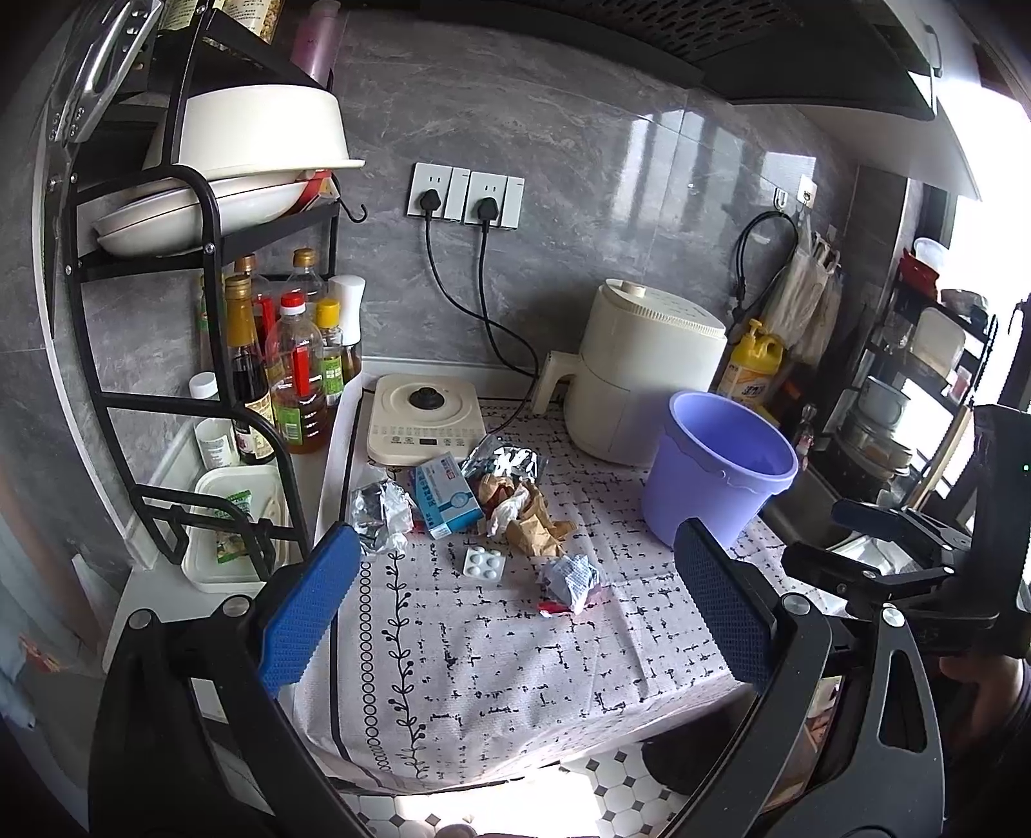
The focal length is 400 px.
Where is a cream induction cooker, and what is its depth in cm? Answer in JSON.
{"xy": [423, 425], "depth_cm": 56.9}
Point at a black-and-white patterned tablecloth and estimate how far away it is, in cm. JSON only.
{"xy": [515, 675], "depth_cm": 30.7}
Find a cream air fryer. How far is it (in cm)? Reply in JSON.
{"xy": [643, 381], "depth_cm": 53.6}
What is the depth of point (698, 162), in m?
0.573
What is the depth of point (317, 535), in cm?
35.8
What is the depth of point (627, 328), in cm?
51.5
